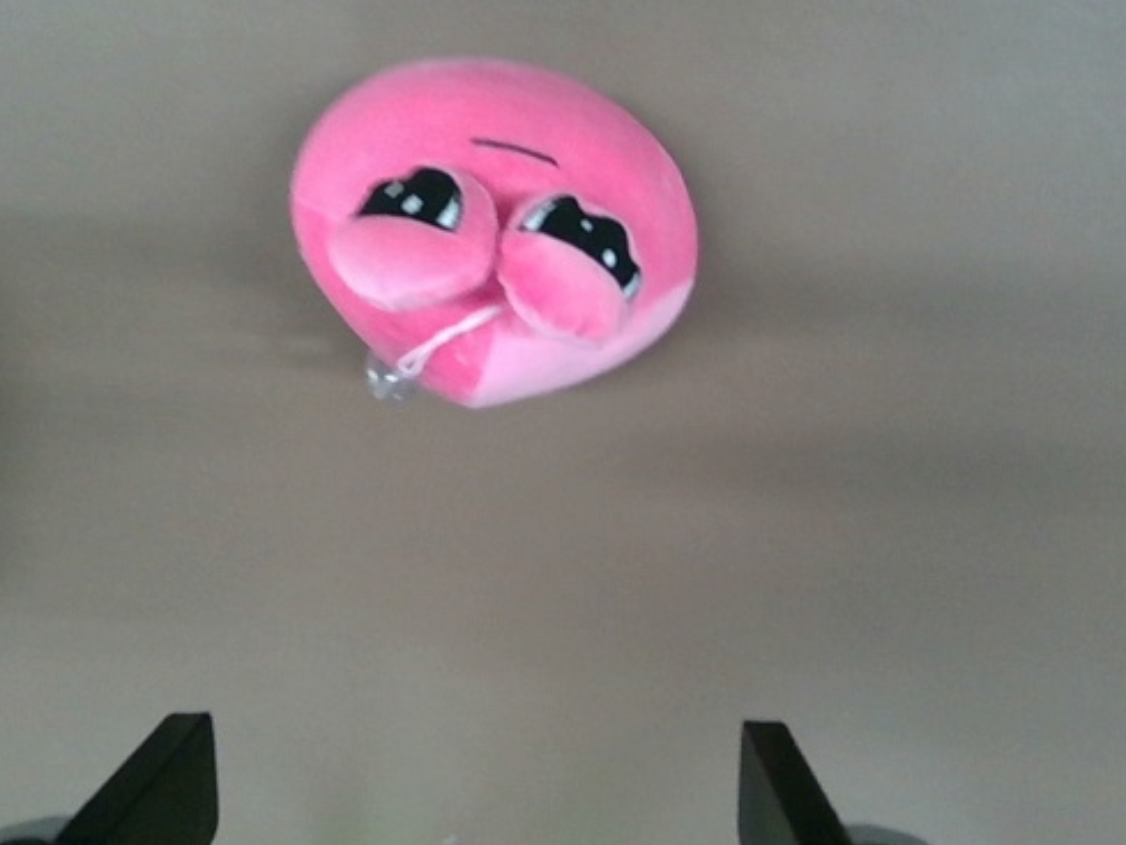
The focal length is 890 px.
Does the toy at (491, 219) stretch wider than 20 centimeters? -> no
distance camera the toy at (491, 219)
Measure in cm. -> roughly 32.2 centimeters
